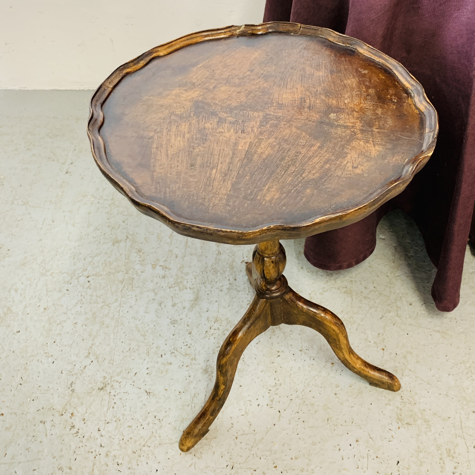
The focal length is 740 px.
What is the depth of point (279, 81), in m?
1.179
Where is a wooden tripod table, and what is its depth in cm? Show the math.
Pixel: (262, 157)
Opposite edges: (227, 29), (374, 385)
Span in the image = sqrt((374 - 227)**2 + (385 - 29)**2) = 385 px
Physical span ~ 57.6 cm
Depth = focal length * physical span / span in the image = 740 * 57.6 / 385 = 110.7 cm
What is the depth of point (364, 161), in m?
1.031
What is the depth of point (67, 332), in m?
1.556
